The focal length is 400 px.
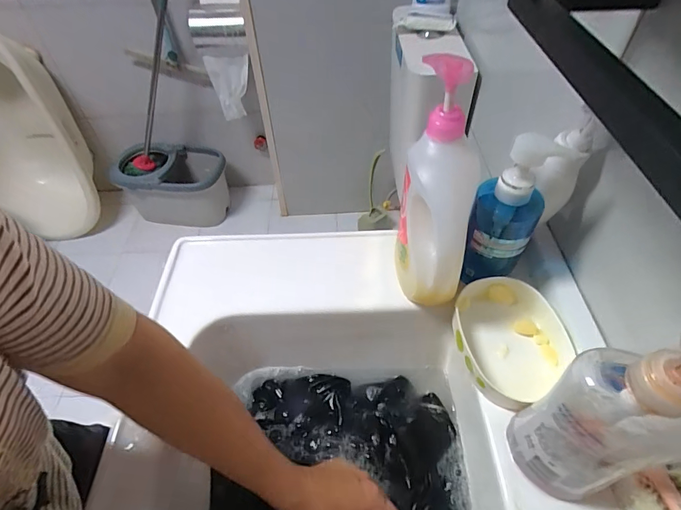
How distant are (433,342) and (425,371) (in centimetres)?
6.3

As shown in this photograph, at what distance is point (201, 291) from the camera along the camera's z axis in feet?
1.957

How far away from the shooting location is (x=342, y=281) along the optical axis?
597 mm

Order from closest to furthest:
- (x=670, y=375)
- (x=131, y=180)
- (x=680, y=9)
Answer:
(x=670, y=375), (x=680, y=9), (x=131, y=180)

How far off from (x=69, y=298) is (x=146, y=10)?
1630 millimetres

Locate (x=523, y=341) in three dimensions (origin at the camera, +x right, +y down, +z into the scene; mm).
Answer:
(204, 97, 443)

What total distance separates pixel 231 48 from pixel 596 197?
1.413 metres

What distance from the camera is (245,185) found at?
2.019m

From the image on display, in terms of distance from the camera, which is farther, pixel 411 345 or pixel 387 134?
pixel 387 134

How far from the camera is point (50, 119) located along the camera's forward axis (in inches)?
59.08

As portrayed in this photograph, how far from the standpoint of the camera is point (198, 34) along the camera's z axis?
1441mm

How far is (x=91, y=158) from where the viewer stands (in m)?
1.785

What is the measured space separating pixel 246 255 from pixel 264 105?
1259 mm

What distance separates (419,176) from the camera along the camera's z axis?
0.396 m

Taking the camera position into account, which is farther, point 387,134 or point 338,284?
point 387,134

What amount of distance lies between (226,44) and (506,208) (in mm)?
1388

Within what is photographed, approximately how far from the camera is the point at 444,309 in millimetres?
459

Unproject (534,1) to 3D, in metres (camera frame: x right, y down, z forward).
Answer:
(0.164, -0.214, 0.335)

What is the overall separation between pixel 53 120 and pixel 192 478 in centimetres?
164.3

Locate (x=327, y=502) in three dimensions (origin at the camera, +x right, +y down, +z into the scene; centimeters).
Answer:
(-1.2, 22.8, 36.6)

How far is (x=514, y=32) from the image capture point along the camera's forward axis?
0.699 meters

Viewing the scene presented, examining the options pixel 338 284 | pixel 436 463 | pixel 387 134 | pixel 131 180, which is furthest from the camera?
pixel 131 180
